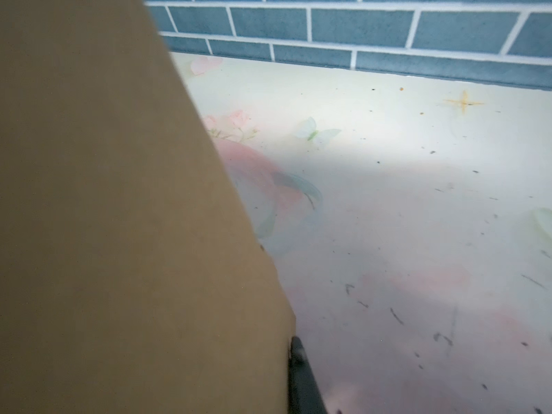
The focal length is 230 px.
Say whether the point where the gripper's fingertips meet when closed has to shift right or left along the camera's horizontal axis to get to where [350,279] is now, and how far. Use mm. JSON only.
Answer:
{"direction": "right", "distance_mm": 49}

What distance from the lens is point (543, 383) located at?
0.374 ft

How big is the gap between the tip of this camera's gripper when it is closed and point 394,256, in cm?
10.9

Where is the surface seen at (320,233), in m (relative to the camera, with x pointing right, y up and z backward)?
(0.035, -0.019, -0.180)

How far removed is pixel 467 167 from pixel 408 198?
60 mm

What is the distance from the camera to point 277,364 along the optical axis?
7.7cm

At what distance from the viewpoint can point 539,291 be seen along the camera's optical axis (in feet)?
0.449

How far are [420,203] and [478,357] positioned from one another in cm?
9.8

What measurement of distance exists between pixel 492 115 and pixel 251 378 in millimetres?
292

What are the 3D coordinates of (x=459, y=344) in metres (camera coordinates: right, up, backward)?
(0.104, -0.072, -0.128)

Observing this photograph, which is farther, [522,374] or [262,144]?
[262,144]

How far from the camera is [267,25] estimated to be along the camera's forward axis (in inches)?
13.44

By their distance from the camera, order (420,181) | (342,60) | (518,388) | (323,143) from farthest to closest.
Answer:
1. (342,60)
2. (323,143)
3. (420,181)
4. (518,388)

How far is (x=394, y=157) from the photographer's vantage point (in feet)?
0.689

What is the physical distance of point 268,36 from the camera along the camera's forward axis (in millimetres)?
353

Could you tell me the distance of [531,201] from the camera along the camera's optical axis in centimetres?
16.9

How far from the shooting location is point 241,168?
0.231 metres

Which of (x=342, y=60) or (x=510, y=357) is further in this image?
(x=342, y=60)

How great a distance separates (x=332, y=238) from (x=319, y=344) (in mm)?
68

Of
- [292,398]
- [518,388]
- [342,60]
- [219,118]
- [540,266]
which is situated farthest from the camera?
[342,60]

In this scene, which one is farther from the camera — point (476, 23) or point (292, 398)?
point (476, 23)

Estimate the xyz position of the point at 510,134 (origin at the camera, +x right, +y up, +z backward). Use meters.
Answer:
(0.206, 0.060, -0.205)

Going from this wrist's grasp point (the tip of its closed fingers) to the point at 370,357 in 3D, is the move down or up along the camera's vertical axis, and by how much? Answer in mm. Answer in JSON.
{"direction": "down", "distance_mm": 27}

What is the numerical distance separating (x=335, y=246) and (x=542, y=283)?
0.405ft

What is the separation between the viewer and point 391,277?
15.4cm

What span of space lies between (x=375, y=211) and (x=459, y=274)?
65mm

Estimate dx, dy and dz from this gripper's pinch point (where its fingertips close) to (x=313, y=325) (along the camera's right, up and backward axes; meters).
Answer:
(0.022, -0.016, -0.051)
